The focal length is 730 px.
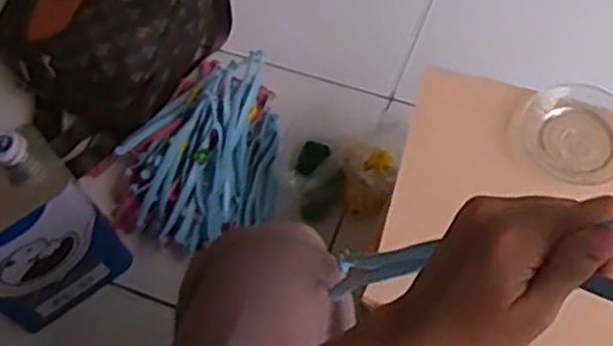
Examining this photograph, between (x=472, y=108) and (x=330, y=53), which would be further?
(x=330, y=53)

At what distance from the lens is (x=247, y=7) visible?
1163 millimetres

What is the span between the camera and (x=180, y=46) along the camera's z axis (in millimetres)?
1005

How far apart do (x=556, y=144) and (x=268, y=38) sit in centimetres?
54.5

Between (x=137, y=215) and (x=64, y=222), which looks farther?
(x=137, y=215)

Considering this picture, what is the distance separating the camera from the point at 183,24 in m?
1.000

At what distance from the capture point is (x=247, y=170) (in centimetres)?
99.7

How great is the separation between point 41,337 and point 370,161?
477 mm

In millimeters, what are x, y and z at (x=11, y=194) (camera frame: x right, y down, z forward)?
(-322, 24, 797)

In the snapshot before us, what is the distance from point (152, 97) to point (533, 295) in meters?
0.774

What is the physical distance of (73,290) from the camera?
91.2 centimetres

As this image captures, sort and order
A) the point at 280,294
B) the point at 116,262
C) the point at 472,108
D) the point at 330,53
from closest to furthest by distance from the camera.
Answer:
the point at 280,294
the point at 472,108
the point at 116,262
the point at 330,53

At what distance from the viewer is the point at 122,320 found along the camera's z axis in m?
0.954

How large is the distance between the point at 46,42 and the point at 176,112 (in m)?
0.195

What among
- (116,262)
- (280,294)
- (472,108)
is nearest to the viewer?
(280,294)

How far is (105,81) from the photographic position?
0.986 metres

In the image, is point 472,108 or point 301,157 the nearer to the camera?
point 472,108

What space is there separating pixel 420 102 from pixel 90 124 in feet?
1.641

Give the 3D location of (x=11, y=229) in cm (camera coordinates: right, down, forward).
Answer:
(-30.5, 5.8, 75.6)

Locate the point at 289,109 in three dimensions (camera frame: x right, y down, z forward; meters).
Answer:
(-0.025, -0.092, 1.059)

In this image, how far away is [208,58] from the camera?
3.589ft

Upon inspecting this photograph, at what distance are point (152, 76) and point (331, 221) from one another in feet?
1.017

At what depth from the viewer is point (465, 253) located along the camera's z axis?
12.35 inches
